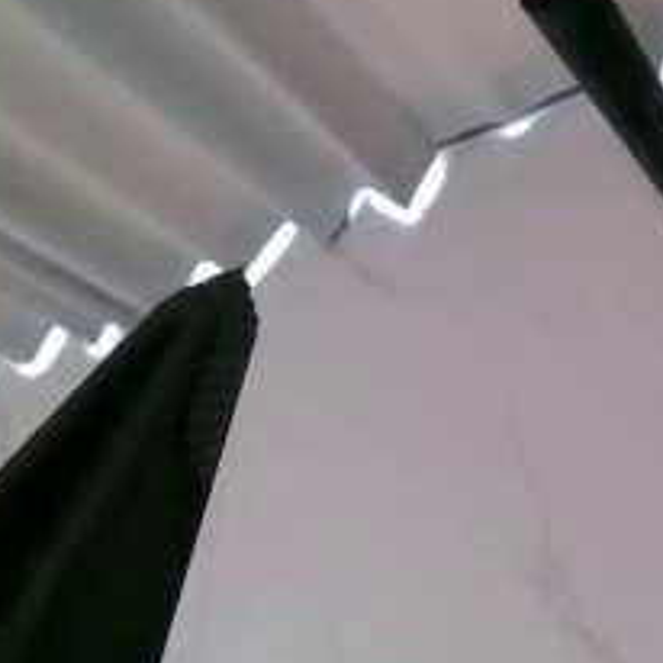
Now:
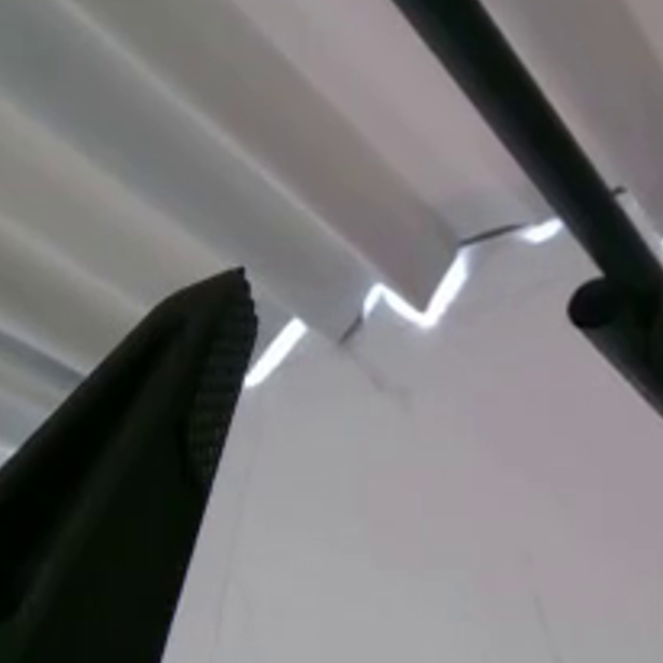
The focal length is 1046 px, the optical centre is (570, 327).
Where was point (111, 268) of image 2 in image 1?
[108, 169]
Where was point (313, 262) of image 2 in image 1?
[302, 163]
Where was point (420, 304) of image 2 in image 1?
[402, 201]
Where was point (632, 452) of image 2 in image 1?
[605, 315]
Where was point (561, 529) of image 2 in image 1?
[541, 389]
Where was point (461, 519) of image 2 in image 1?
[448, 389]
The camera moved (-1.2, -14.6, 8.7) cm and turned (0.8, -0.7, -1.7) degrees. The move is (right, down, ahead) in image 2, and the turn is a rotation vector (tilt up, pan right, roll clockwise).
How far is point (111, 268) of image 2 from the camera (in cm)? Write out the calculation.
Same point in image 1: (108, 169)
Lens distortion: small
Corrected for the turn = (108, 169) rotated by (-0.8, 0.7, 1.7) degrees = (129, 171)
Parallax in y = 171 - 268 = -97 px
Pixels from centre = 171 - 327 = -156 px
Depth = (focal length * move down - pixels from centre * move ahead) / parallax = (1046 * (-14.6) - (-156) * 8.7) / (-97) = (-15271.6 - (-1357.2)) / (-97) = -13914.4 / (-97) = 143.4 cm
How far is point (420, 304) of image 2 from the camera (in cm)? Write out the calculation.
Same point in image 1: (402, 201)
Lens distortion: small
Corrected for the turn = (402, 201) rotated by (-0.8, 0.7, 1.7) degrees = (419, 211)
Parallax in y = 211 - 304 = -93 px
Pixels from centre = 211 - 327 = -116 px
Depth = (focal length * move down - pixels from centre * move ahead) / parallax = (1046 * (-14.6) - (-116) * 8.7) / (-93) = (-15271.6 - (-1009.2)) / (-93) = -14262.4 / (-93) = 153.4 cm
